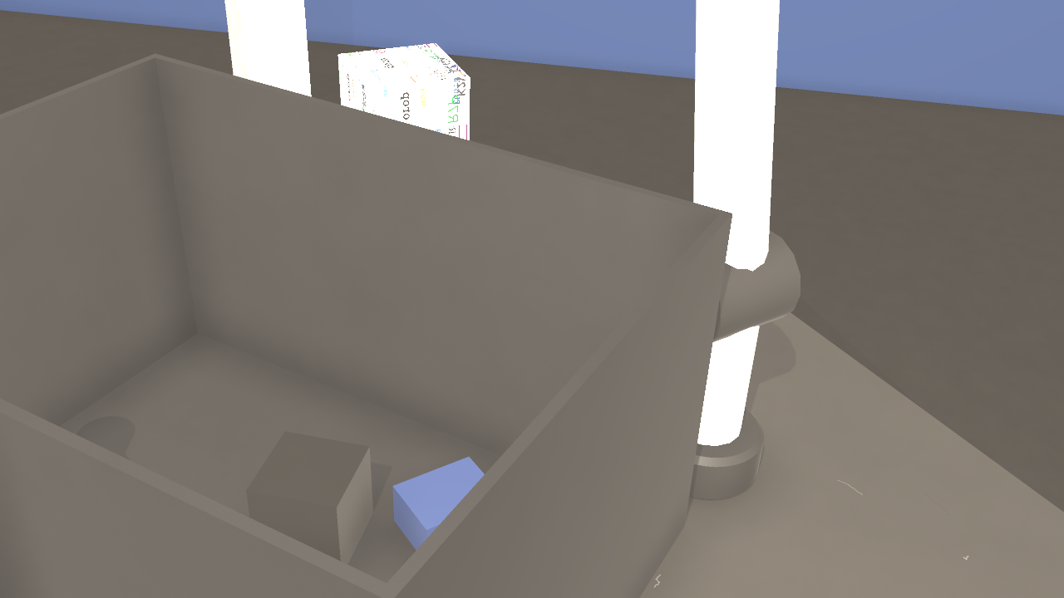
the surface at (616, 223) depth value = 59 cm.
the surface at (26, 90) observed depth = 330 cm.
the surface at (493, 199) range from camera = 63 cm.
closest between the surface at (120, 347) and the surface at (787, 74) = The surface at (120, 347).
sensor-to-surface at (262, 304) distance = 78 cm.
